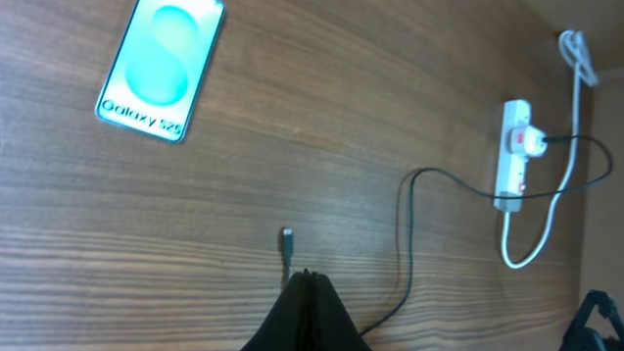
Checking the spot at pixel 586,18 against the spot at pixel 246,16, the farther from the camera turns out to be the spot at pixel 586,18.
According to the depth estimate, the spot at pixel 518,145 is 55.0 cm from the camera.
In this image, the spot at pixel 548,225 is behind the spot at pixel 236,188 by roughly 36.6 cm.
